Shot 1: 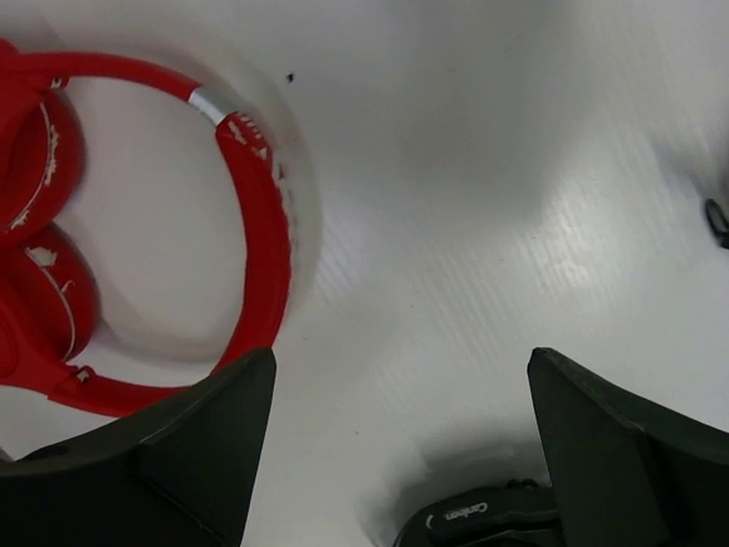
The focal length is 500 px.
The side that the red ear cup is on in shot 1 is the left.
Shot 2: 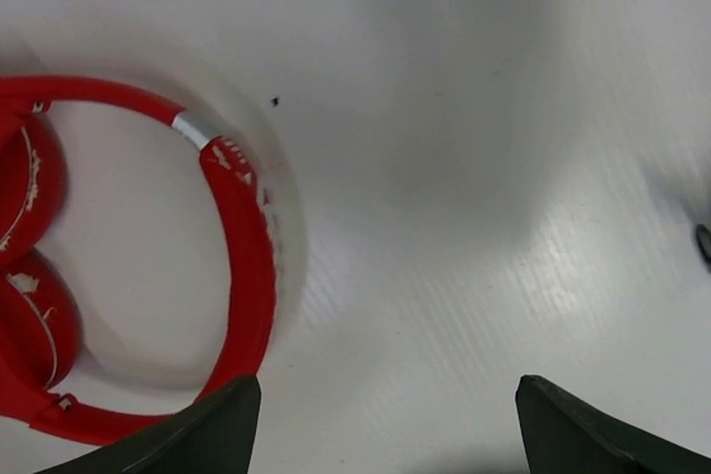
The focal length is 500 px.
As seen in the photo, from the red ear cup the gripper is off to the right.
